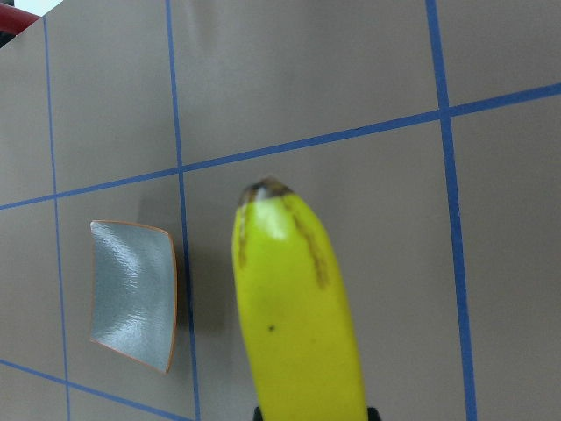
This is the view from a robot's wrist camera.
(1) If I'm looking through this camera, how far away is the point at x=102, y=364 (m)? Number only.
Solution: 0.786
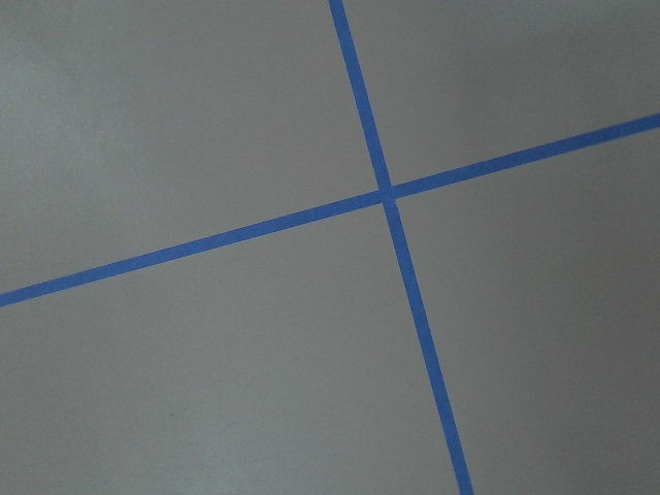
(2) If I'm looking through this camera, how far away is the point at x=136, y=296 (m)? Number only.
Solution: 0.377
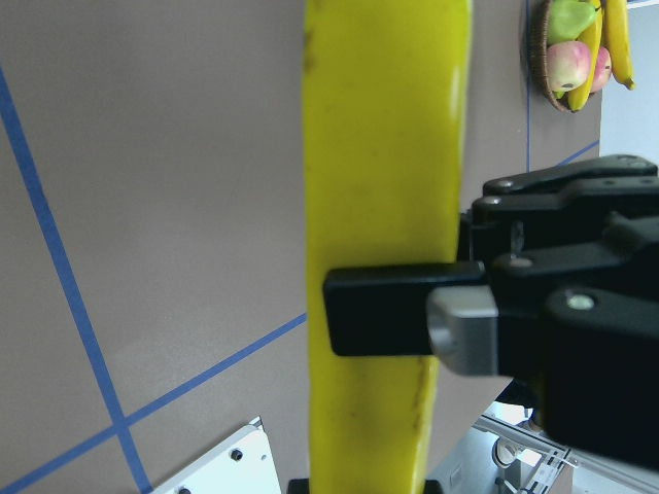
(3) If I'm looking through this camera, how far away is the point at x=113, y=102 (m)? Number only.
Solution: 0.365
